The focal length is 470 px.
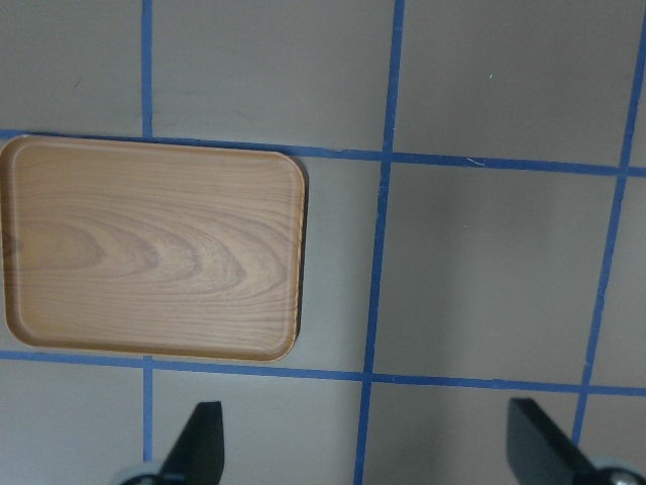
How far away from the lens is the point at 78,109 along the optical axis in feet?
1.545

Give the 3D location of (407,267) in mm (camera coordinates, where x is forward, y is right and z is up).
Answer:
(498, 87, -24)

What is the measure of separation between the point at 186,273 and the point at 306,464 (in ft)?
0.846

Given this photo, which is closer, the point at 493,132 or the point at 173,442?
the point at 493,132

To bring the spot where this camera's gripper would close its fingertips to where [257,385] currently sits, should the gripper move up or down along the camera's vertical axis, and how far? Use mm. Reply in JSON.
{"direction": "down", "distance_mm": 99}

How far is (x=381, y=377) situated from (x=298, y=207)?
0.209 meters

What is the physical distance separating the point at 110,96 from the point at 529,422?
1.567 ft

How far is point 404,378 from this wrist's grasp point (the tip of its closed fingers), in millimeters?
378

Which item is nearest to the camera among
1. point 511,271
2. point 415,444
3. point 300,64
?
point 300,64

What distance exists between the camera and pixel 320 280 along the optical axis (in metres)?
0.500

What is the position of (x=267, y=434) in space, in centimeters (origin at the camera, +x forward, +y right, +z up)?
(53.1, -6.5, -21.6)

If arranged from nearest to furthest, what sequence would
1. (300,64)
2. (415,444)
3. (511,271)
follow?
(300,64)
(511,271)
(415,444)

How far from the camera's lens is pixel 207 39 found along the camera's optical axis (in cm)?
46.0

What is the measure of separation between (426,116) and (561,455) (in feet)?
1.325

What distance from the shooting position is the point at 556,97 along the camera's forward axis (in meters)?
0.468

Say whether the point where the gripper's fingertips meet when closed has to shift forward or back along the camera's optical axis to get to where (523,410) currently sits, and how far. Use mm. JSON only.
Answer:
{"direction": "back", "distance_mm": 24}

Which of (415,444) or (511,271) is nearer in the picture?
(511,271)

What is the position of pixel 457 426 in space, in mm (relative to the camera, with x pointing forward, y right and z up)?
(529, 149, -206)

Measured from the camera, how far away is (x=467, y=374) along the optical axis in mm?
518

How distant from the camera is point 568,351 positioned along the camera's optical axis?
0.513 meters

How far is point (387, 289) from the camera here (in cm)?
50.2

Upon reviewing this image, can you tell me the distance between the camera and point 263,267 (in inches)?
19.57

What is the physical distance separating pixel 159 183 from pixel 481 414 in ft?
1.418

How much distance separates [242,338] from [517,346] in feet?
0.985

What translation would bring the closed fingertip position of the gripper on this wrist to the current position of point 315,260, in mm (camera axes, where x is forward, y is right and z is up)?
(337, -23, 41)

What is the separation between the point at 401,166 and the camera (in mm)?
480
